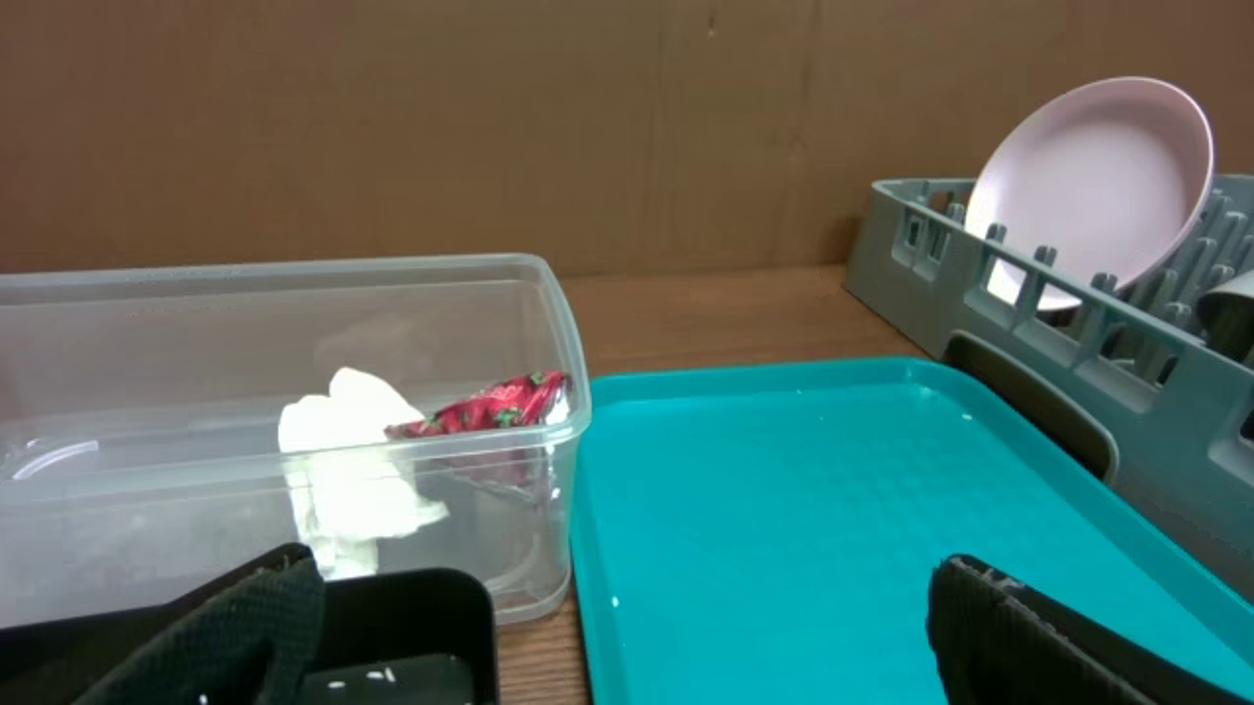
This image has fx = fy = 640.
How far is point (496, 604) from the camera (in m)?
0.275
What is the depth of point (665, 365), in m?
0.487
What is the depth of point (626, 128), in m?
0.568
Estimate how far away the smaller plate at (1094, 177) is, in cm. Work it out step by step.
True size ≈ 16.2 cm
Opposite edges: (1014, 132), (1198, 215)
Size in the image = √((1198 - 1014)² + (215 - 132)²) = 202 px
Depth = focal length × true size / size in the image = 640 × 16.2 / 202 = 51.3 cm
